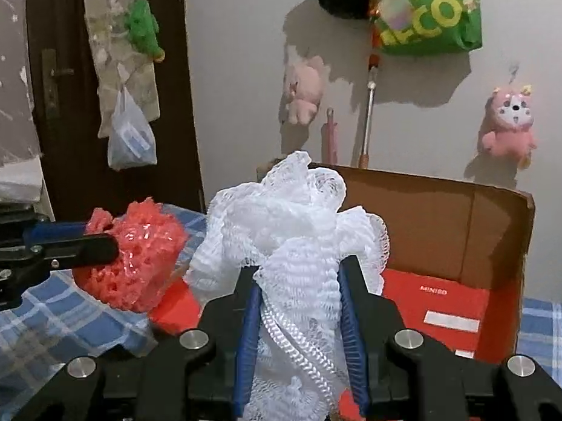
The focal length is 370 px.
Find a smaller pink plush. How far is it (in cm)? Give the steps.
Location: (305, 76)
Endpoints: (304, 58), (304, 125)
Size in pixels = 125 - 58 = 67 px
Physical size: about 25.9 cm
Depth = focal length * physical size / size in pixels = 370 * 25.9 / 67 = 143.0 cm
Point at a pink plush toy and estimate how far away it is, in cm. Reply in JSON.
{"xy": [510, 137], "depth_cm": 102.3}
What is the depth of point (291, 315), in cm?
9.9
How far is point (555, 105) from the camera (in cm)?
98.8
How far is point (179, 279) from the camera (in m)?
0.403
